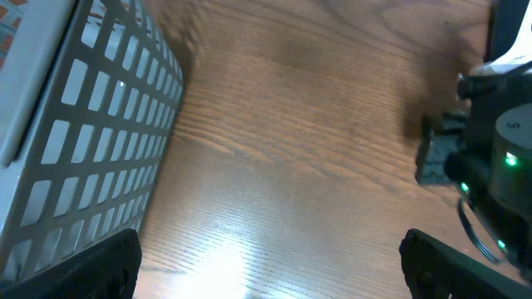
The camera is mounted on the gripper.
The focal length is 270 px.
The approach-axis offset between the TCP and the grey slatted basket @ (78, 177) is 8.8 cm.
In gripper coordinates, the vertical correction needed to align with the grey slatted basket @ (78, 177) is 2.7 cm down.
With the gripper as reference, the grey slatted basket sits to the left.
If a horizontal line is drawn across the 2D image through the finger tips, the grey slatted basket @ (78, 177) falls above it.
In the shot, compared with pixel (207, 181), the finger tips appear lower.
